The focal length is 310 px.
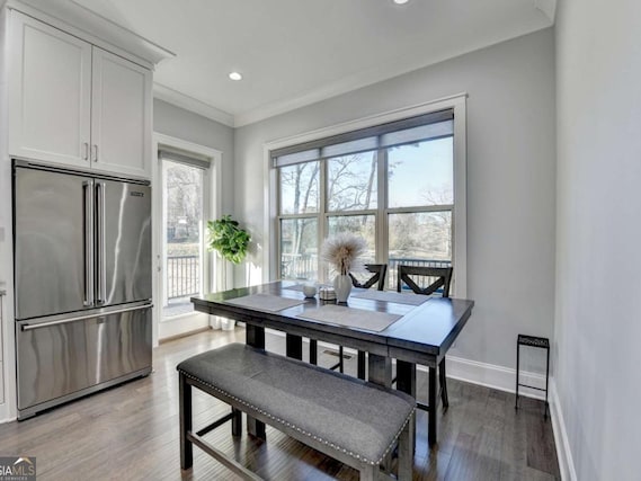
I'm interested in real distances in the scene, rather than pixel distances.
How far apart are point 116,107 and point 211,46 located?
1035mm

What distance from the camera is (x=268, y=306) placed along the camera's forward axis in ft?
6.26

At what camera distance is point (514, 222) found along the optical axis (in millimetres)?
2580

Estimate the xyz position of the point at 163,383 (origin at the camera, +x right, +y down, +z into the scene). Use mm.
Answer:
(-1441, 1319, 2833)

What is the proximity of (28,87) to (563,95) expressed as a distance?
3804mm

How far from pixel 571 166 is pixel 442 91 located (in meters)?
1.57

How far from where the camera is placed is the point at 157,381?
2.88m

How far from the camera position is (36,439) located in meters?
2.05

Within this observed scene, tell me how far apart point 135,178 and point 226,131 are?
1.99 metres

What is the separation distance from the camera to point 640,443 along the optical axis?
0.75 metres

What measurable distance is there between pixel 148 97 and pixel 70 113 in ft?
2.36

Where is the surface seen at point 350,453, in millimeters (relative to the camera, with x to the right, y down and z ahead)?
(113, 789, 1130)

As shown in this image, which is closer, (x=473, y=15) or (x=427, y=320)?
(x=427, y=320)

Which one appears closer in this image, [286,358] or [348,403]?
[348,403]

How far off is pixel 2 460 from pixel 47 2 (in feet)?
10.3

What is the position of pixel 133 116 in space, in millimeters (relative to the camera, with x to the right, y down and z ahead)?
(-1762, -1167, 2905)

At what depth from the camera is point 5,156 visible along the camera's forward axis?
223 centimetres

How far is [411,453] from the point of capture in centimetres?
142

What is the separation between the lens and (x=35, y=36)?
233 centimetres

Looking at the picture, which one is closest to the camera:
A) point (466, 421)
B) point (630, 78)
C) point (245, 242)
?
point (630, 78)

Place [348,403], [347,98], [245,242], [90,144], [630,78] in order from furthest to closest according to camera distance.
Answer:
[245,242], [347,98], [90,144], [348,403], [630,78]

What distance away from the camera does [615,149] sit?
3.25 feet

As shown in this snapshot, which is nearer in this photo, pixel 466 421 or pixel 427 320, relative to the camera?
pixel 427 320
